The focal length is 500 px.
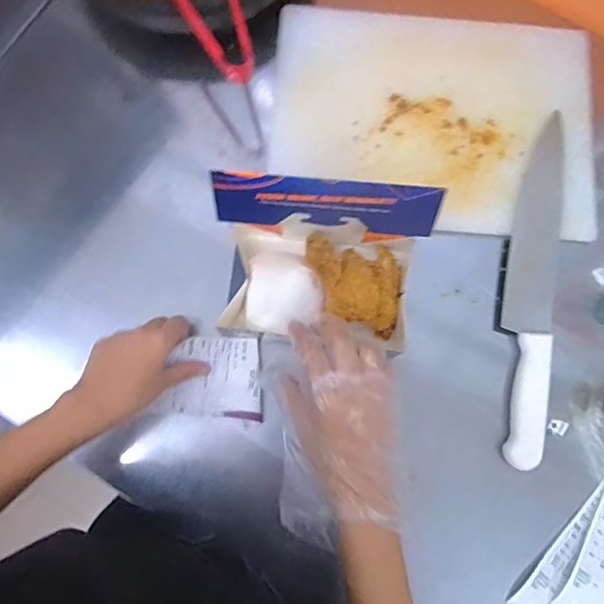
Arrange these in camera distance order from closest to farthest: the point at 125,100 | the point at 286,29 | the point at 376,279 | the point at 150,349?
the point at 150,349 < the point at 376,279 < the point at 286,29 < the point at 125,100

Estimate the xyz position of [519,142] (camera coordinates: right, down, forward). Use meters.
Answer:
(0.233, -0.171, 0.531)

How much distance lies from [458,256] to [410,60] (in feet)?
0.755

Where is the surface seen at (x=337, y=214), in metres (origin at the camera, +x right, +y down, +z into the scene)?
(0.027, -0.069, 0.387)

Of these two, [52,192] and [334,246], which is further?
[52,192]

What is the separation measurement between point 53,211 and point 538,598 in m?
1.155

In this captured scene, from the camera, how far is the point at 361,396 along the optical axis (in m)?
0.372

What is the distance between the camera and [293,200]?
380 millimetres

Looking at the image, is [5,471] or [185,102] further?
[185,102]

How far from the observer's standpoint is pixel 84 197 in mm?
1174

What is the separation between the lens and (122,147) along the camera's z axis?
1.157 m

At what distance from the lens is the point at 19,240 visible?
3.709 ft

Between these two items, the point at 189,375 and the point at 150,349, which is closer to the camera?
the point at 150,349

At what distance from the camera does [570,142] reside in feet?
1.730

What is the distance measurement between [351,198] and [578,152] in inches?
12.25

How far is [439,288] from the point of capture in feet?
1.691

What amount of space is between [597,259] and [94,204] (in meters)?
1.049

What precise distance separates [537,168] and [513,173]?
0.025m

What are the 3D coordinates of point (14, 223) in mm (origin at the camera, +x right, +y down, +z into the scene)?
(-637, -175, 1123)

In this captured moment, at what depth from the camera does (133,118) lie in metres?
1.131

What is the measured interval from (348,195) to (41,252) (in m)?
1.007

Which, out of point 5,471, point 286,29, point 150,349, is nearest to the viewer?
point 5,471

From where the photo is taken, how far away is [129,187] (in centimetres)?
119.8
